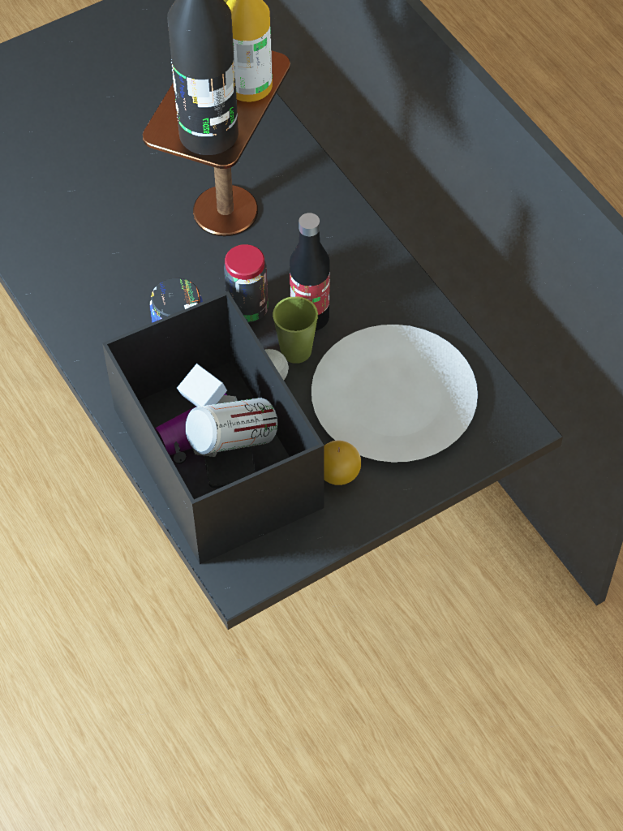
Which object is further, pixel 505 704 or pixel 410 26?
pixel 505 704

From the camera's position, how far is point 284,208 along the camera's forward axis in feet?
9.20

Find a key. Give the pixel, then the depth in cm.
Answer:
[179, 454], 248.0 cm

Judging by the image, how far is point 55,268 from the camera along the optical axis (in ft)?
8.99

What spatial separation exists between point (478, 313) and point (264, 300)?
22.16 inches

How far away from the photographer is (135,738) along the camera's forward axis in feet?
10.06

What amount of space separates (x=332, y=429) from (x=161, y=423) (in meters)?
0.26

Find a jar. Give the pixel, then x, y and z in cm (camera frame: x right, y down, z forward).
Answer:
[247,281], at (-9.6, -20.2, 258.8)

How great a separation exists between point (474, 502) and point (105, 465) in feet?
2.39

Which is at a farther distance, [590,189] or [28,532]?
[28,532]

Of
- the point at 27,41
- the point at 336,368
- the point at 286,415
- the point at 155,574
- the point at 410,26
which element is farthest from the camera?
the point at 155,574

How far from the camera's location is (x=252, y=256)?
2593 millimetres

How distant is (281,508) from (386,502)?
0.17m

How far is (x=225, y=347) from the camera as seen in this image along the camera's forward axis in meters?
2.60

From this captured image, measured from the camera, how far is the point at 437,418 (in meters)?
2.57

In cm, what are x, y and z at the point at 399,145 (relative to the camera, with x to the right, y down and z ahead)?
(15.6, -47.7, 303.7)

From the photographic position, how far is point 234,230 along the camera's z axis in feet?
9.09

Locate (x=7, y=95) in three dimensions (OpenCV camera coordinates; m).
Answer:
(-0.522, -0.550, 2.947)

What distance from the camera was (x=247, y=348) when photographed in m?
2.51
